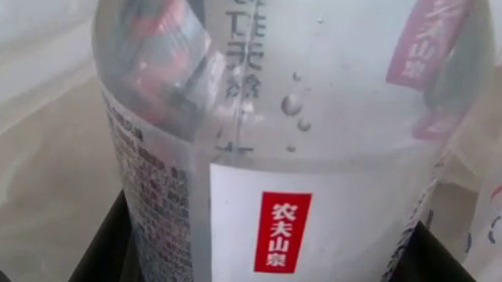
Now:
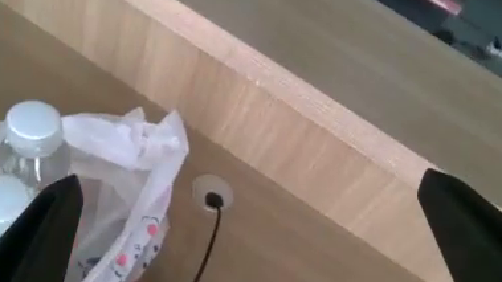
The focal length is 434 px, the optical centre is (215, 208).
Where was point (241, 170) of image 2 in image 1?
out of view
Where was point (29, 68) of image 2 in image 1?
out of view
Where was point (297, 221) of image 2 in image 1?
out of view
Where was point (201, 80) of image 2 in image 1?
out of view
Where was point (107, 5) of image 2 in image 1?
out of view
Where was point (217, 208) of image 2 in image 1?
out of view
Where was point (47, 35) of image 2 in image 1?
out of view
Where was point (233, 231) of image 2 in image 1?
out of view
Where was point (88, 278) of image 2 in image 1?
out of view
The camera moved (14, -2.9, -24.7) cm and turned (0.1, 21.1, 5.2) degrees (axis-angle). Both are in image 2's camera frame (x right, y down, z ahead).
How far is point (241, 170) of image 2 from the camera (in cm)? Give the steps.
Same point in image 1: out of view, so can't triangulate
Depth ≈ 60.0 cm
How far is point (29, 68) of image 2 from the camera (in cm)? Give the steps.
Same point in image 1: out of view, so can't triangulate
Depth ≈ 58.0 cm
